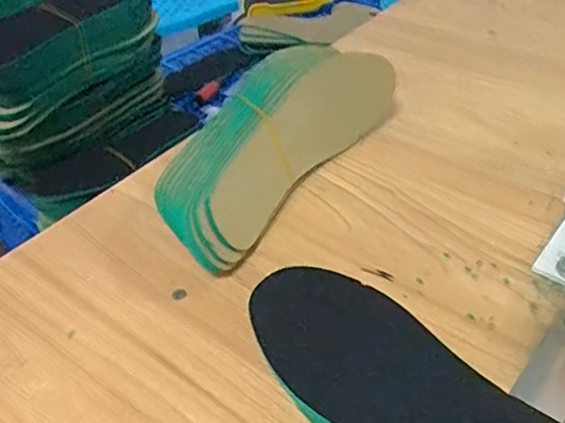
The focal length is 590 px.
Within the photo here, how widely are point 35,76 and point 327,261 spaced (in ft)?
1.588

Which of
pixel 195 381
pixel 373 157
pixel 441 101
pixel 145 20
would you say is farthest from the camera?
pixel 145 20

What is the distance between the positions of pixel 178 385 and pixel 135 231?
15.2cm

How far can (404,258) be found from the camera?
44.6 centimetres

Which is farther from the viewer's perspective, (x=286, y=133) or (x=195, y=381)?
(x=286, y=133)

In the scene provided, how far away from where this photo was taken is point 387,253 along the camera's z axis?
45.1 cm

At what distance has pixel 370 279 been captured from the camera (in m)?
0.428

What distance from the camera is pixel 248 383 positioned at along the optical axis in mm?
379

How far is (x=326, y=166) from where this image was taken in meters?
0.532

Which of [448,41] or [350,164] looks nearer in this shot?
[350,164]

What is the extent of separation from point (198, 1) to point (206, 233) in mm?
1305

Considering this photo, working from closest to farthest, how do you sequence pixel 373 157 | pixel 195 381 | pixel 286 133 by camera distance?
pixel 195 381
pixel 286 133
pixel 373 157

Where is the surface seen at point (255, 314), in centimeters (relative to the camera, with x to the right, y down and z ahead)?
(-1.6, 6.4, 36.4)

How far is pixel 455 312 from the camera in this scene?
404mm

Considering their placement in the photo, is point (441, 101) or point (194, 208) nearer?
point (194, 208)

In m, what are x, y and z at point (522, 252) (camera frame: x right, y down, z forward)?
(0.183, 0.031, 0.443)

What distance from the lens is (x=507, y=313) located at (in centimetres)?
40.2

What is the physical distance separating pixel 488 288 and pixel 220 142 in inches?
8.99

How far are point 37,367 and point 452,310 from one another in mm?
287

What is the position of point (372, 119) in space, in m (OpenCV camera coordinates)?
(0.086, -0.088, 0.558)

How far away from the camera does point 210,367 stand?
0.393 metres

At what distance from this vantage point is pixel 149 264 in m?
0.458

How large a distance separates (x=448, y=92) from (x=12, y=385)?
493mm
